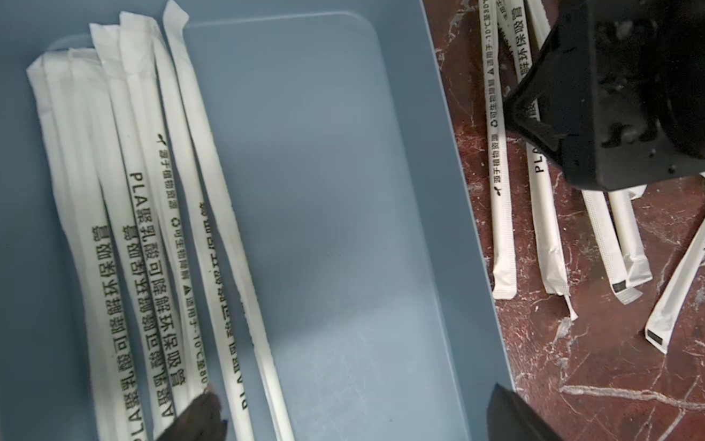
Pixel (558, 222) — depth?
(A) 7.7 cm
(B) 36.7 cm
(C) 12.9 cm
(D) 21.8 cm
(D)
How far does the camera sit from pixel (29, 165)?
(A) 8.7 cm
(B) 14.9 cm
(B)
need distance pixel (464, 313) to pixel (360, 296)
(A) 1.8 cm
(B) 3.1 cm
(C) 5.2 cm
(C)
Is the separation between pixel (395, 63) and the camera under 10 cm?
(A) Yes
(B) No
(B)
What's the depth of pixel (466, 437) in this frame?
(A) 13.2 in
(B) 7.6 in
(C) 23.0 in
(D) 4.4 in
(B)
